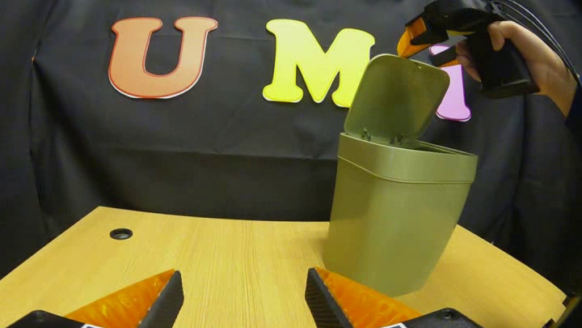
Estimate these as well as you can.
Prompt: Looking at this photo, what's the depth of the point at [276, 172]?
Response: 68.7 cm

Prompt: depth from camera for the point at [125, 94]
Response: 55.1 cm

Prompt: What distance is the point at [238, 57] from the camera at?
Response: 63.2 cm

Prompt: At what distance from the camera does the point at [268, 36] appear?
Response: 65.0 cm

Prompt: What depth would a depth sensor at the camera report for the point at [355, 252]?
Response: 35.9 cm

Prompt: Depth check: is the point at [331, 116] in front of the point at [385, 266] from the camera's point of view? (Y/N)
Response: N

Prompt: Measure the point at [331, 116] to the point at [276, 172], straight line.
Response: 24.0 cm

